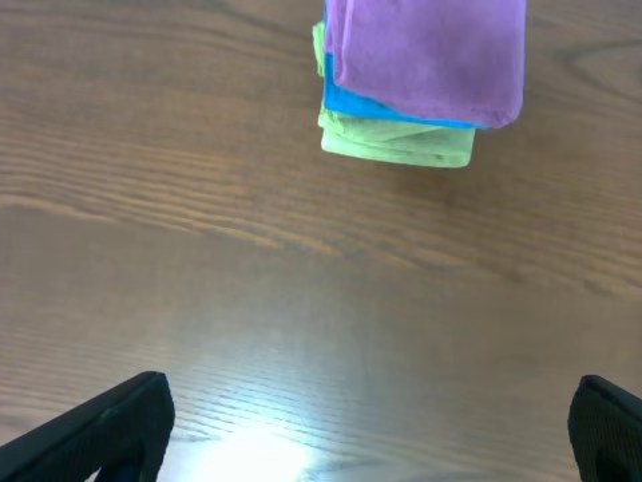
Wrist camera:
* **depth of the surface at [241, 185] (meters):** 0.440
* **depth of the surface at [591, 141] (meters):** 0.426
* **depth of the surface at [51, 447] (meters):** 0.066
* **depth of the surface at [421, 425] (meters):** 0.396
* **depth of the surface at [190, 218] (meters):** 0.438
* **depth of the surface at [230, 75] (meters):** 0.458
